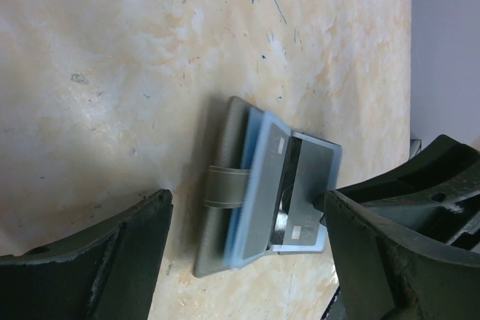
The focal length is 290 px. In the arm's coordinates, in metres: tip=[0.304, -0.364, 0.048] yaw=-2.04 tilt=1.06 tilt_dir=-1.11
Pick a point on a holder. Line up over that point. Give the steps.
Holder: pixel (227, 187)
Spot straight below the gripper: (226, 193)
Gap right in the picture ≈ 0.001 m
Gap up in the picture ≈ 0.003 m
Picture right, in the arm's axes = (cos(yaw), sin(yaw)) = (cos(-2.04), sin(-2.04)) = (-0.452, -0.892)
Picture up, in the arm's axes = (-sin(yaw), cos(yaw)) = (0.892, -0.452)
Move = gap right · picture right + gap up · picture up = 0.001 · (-0.452, -0.892) + 0.003 · (0.892, -0.452) = (0.002, -0.002) m
New position = tip + move = (0.304, -0.364) + (0.002, -0.002) = (0.306, -0.366) m
Length of the move = √(0.002² + (-0.002)²) = 0.003 m
Already lined up (within 0.02 m)? 0.003 < 0.02, so yes
